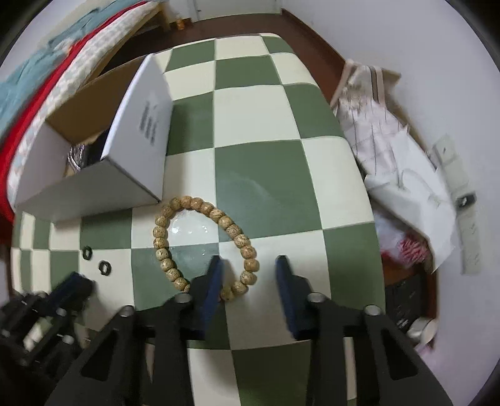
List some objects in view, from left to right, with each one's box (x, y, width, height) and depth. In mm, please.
- bed: [12, 33, 373, 373], 158 mm
- small black rubber ring: [82, 246, 10, 14], 135 mm
- black object: [85, 127, 26, 40], 135 mm
- black object: [98, 260, 14, 16], 130 mm
- wooden bead bracelet: [152, 196, 107, 105], 122 mm
- white paper bag: [331, 60, 125, 210], 385 mm

